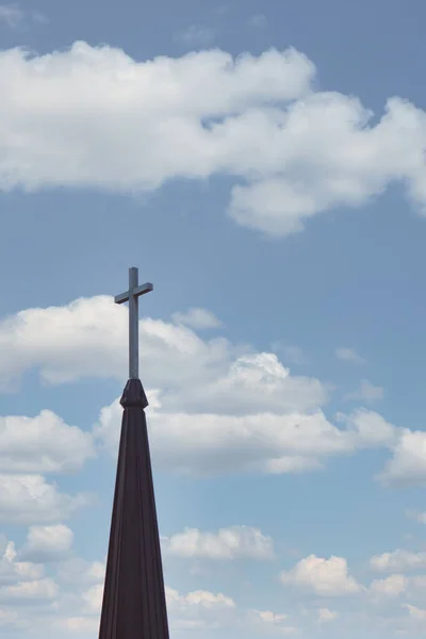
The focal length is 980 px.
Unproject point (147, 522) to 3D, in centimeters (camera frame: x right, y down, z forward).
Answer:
(-105, 326, 1583)

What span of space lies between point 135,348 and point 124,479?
2.24 metres

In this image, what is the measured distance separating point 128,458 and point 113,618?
2.52 m

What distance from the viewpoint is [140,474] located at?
52.7ft

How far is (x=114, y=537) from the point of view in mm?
15914

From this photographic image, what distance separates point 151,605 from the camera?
15.3 metres

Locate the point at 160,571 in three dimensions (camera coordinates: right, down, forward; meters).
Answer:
(-0.84, 4.02, 15.72)

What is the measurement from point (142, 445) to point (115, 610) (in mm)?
2661

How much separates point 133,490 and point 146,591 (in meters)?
1.61

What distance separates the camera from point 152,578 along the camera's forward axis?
15547 mm

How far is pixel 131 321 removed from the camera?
17.0 metres

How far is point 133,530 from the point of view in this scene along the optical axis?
51.6 ft

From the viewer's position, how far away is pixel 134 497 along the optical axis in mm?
15945

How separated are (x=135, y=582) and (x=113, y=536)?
2.96 ft

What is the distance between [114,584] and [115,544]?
63cm

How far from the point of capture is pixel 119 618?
15180mm

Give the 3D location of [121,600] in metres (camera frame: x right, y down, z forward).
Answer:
(-1.41, 4.36, 15.29)

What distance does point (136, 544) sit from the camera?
15.7 meters
